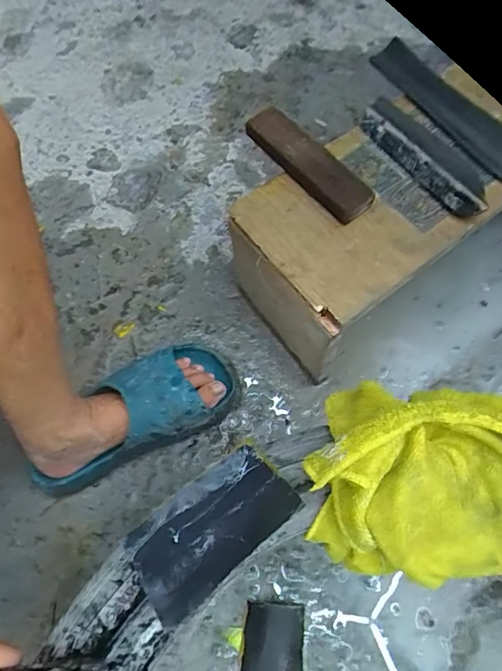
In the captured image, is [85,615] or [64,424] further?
[64,424]

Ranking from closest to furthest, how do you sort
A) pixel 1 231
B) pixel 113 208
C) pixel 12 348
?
pixel 1 231 → pixel 12 348 → pixel 113 208

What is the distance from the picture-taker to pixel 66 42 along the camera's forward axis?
879 mm

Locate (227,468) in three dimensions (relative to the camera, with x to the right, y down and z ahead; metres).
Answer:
(-0.017, 0.095, 0.331)

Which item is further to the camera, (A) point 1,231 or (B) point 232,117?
(B) point 232,117

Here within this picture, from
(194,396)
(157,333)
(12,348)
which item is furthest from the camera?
(157,333)

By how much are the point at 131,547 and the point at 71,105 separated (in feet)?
2.527

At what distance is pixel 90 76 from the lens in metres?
0.855

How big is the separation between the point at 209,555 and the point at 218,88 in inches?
29.37

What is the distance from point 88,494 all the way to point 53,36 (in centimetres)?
86.2

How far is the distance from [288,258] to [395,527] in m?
0.260

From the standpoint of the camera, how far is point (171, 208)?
2.351ft

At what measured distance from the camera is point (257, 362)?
60.9 cm

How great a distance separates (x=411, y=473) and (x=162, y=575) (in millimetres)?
176

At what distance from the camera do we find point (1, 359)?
1.184 ft

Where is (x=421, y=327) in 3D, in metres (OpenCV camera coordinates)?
(0.225, -0.011, 0.601)

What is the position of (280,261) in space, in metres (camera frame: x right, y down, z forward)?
(0.029, -0.072, 0.447)

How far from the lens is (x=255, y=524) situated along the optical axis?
0.308 m

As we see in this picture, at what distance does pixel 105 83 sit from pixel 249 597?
850mm

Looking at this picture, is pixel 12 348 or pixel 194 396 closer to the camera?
pixel 12 348

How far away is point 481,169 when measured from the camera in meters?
0.489

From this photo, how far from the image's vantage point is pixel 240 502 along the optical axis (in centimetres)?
31.8

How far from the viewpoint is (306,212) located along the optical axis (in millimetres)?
472
